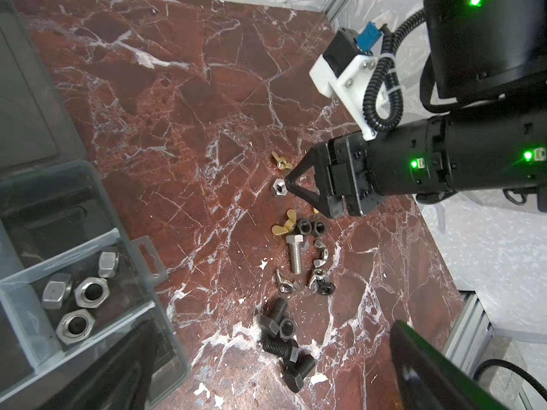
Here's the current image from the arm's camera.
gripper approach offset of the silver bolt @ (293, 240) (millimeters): 199
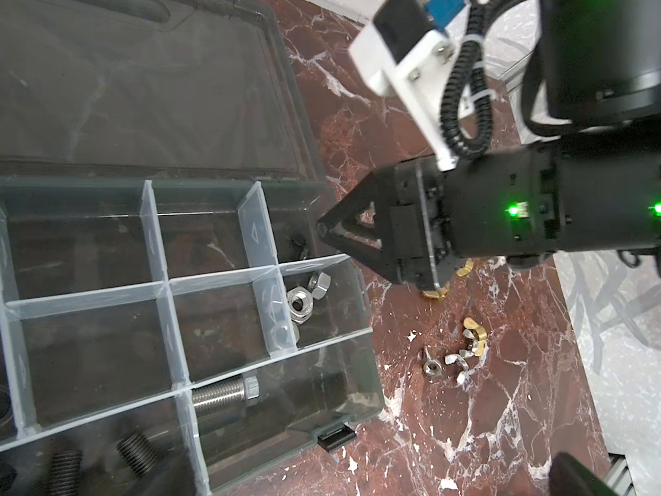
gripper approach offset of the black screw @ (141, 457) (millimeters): 89
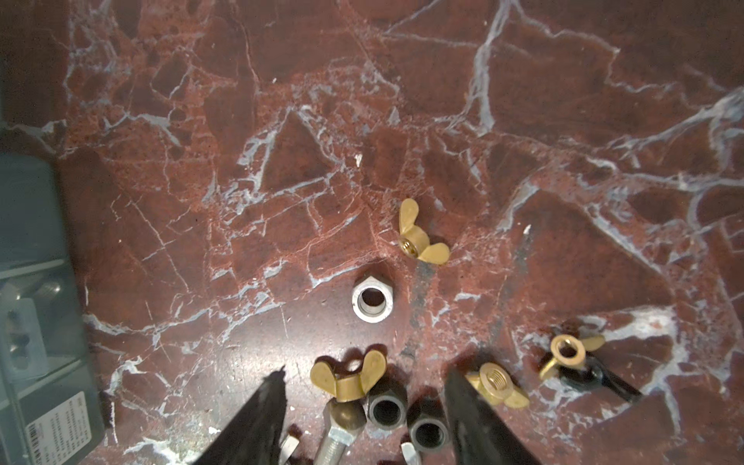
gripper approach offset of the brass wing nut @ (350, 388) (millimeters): 40
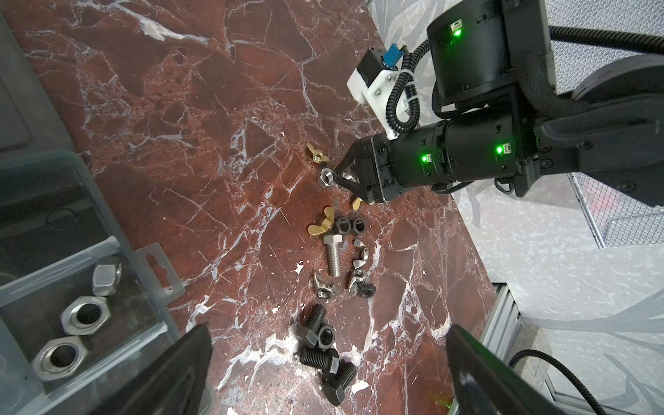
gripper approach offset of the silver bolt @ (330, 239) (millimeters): 183
